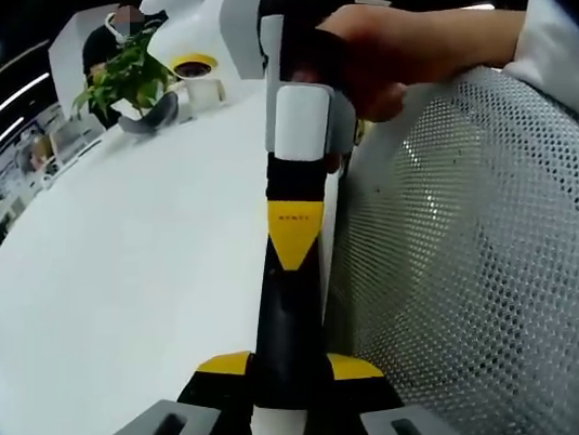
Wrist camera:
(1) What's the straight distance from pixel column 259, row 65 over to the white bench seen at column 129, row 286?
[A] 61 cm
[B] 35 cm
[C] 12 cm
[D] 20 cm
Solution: D
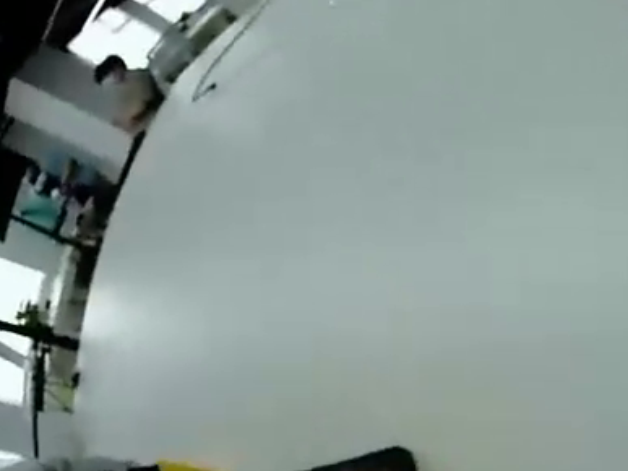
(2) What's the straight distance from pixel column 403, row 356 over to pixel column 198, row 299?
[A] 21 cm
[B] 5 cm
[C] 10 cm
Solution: A
